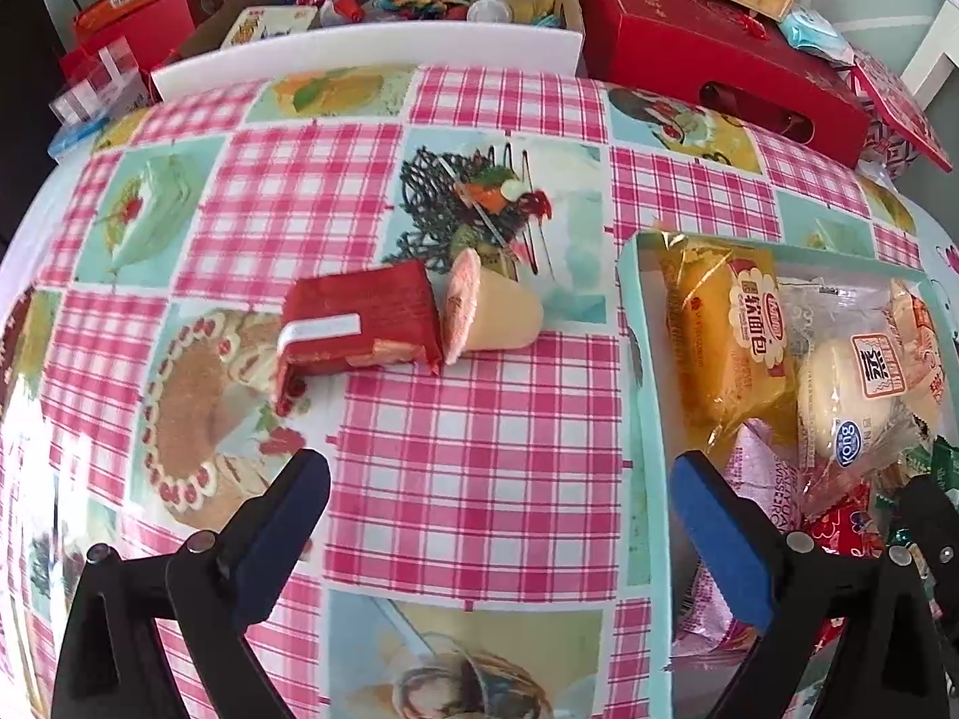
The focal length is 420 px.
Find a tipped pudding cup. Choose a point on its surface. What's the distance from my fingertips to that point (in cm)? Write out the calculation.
Where the fingertips would meet: at (496, 445), depth ≈ 13.1 cm
Tipped pudding cup: at (493, 311), depth ≈ 16.5 cm
Forward = object depth − fingertip depth = 16.5 − 13.1 = 3.4 cm
Right of the fingertips ≈ -0.1 cm
Down from the fingertips ≈ -4.4 cm
Total distance = √(forward² + right² + down²) = √(3.4² + (-0.1)² + (-4.4)²) = 5.6 cm
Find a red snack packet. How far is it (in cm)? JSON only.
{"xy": [357, 320], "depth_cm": 16.6}
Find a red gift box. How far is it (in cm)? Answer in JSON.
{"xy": [723, 50], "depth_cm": 28.0}
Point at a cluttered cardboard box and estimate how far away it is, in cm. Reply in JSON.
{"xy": [391, 3], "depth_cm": 33.7}
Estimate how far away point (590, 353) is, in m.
0.195
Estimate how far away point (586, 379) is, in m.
0.189
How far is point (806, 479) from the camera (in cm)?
13.2
